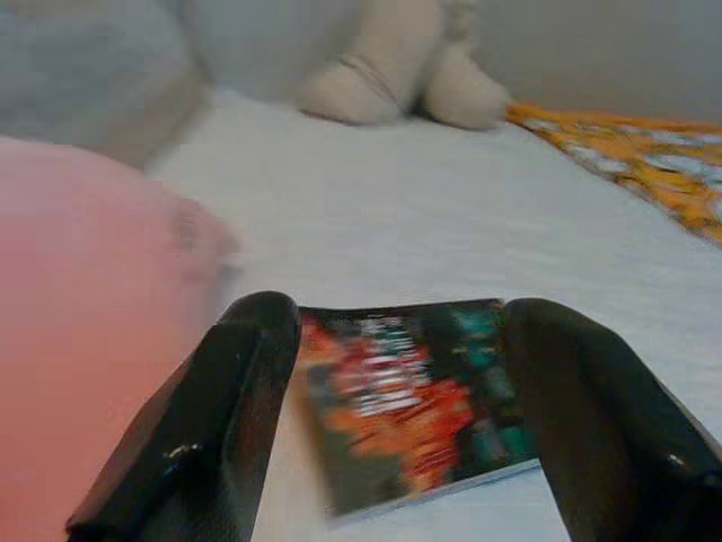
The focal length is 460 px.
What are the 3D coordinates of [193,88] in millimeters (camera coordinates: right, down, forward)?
(-325, -342, 862)

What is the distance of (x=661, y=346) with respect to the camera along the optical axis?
410 mm

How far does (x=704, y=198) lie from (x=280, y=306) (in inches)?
35.58

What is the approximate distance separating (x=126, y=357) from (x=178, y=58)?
32.10 inches

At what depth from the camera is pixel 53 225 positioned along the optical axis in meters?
0.20

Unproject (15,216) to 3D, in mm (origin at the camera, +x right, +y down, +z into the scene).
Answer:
(-146, -23, 190)

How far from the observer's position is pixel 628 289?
19.41 inches

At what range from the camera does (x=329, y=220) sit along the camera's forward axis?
0.54 metres

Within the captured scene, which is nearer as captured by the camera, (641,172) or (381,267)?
(381,267)

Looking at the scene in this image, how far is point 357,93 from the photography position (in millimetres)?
917

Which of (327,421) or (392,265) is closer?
(327,421)

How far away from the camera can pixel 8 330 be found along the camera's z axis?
5.95 inches

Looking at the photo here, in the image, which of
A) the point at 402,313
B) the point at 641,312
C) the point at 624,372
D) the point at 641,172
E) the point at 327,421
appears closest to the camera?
the point at 624,372

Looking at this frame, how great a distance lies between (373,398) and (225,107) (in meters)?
0.79

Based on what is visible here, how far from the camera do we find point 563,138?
100.8cm

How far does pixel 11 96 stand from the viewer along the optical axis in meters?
0.40

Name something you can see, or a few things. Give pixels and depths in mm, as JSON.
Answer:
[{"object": "book", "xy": [419, 395], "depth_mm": 289}]

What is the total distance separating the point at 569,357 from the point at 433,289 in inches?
14.31
